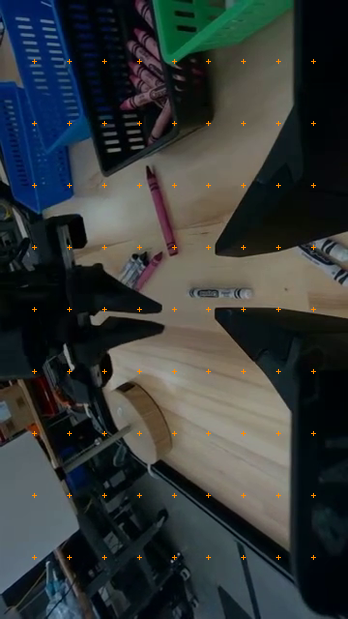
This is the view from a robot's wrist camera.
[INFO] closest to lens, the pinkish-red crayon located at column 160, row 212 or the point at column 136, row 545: The pinkish-red crayon located at column 160, row 212.
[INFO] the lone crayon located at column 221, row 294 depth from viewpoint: 0.30 m.
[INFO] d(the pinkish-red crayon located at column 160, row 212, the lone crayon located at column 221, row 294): 0.10 m.
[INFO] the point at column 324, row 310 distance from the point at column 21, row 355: 0.23 m.
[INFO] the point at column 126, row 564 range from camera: 3.21 m.
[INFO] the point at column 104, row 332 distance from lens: 0.29 m.
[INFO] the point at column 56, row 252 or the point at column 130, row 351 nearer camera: The point at column 56, row 252.
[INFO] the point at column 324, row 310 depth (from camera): 0.23 m.
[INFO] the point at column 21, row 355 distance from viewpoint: 0.24 m.
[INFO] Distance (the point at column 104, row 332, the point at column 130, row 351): 0.22 m.
